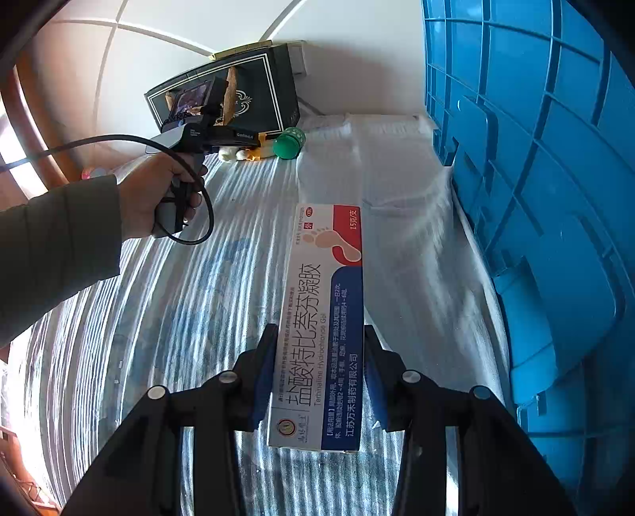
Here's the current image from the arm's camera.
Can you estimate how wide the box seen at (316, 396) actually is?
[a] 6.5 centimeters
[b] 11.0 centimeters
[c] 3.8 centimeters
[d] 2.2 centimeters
c
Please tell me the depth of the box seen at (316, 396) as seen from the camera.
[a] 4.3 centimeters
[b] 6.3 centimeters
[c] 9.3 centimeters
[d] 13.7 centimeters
c
